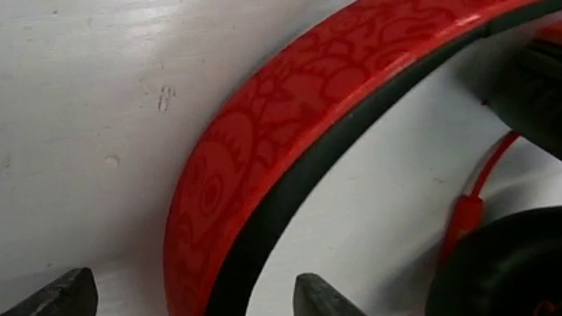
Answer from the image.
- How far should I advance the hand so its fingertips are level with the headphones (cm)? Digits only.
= 1.4
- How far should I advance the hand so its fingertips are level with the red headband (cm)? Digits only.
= 0.9
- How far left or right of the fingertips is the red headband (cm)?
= 2.4 right
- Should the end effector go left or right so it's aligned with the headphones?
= right
